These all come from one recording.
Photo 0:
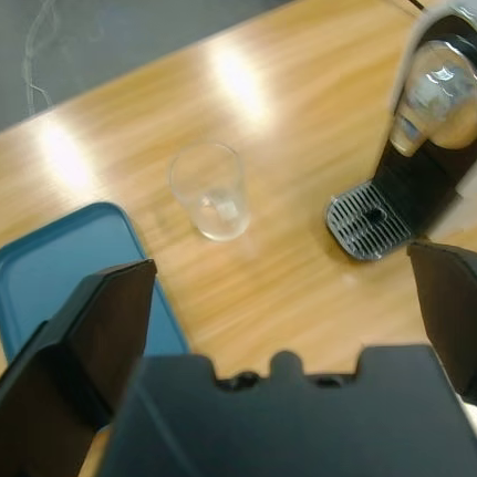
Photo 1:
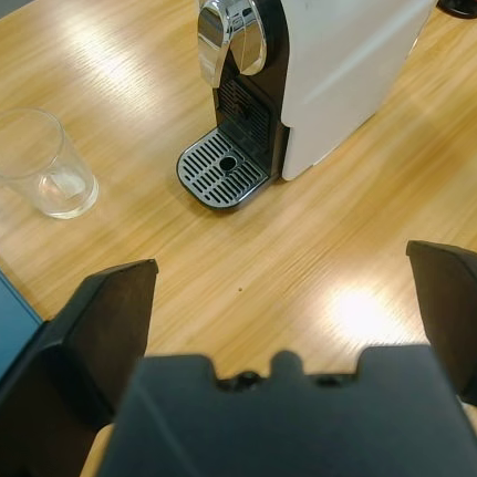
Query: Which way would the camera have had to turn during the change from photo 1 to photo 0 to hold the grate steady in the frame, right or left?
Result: right
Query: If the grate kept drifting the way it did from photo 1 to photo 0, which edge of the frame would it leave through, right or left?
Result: right
